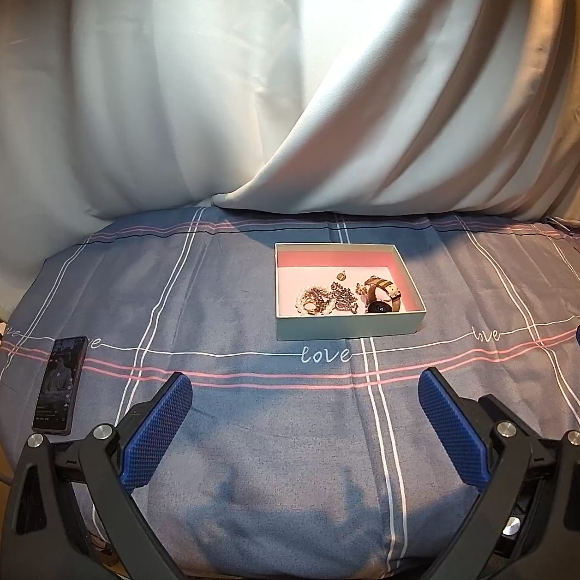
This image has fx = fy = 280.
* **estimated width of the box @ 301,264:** 21.4 centimetres.
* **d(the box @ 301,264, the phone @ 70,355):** 40.6 centimetres.
